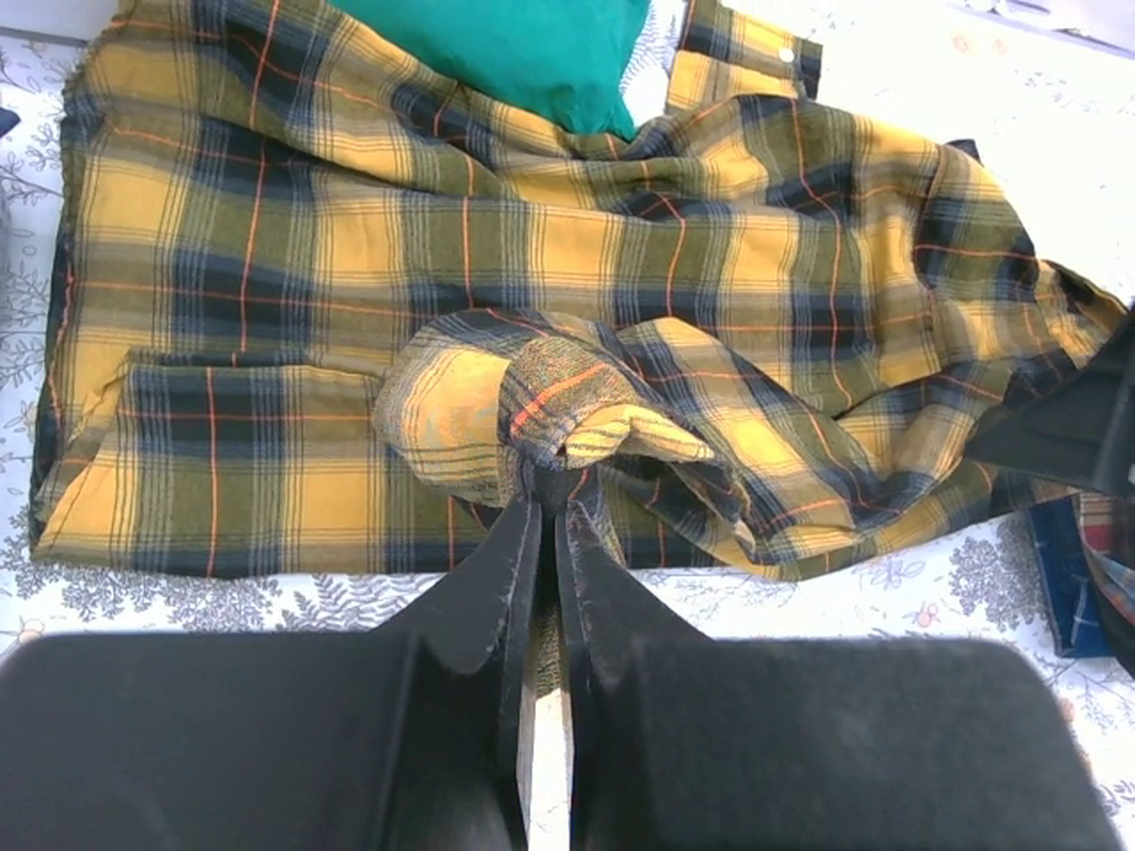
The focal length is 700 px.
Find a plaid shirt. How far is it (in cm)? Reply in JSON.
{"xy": [352, 288], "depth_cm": 43.0}
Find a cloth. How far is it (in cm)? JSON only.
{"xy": [541, 57], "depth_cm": 43.7}
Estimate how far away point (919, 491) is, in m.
0.433
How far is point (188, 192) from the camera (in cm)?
40.9
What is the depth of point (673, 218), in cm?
44.3
